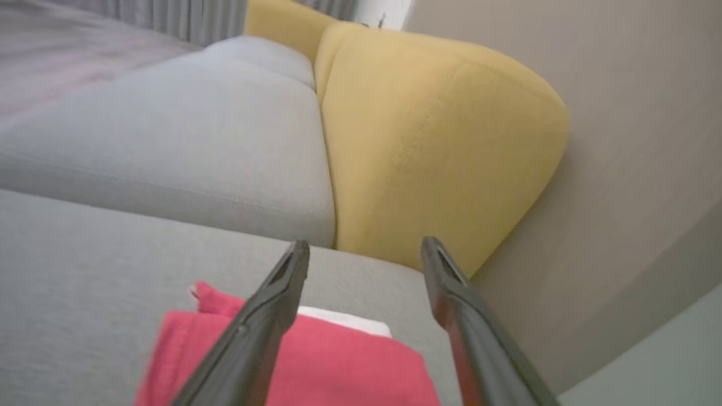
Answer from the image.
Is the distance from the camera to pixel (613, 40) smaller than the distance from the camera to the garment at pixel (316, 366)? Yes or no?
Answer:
no
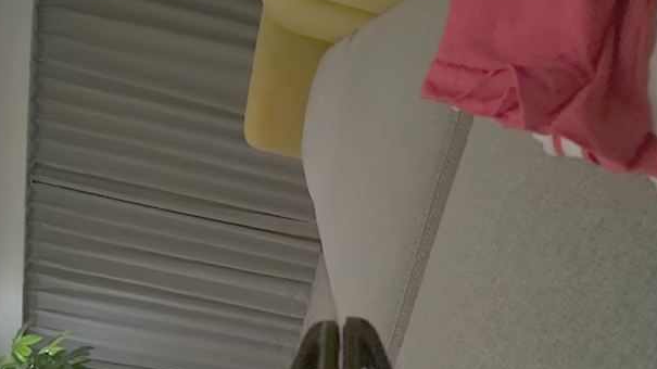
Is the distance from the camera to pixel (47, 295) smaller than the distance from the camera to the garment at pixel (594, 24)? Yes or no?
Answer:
no
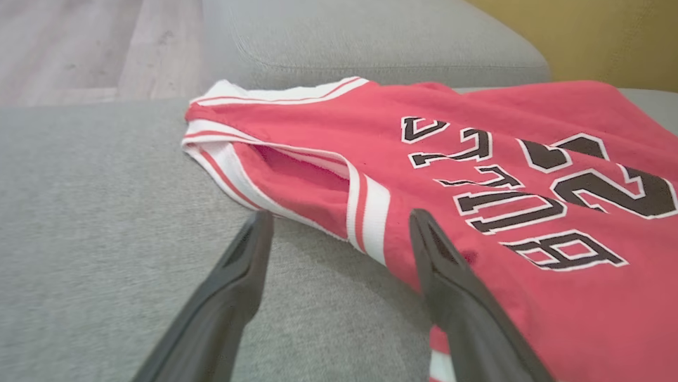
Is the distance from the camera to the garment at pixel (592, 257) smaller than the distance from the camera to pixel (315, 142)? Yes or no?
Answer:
yes
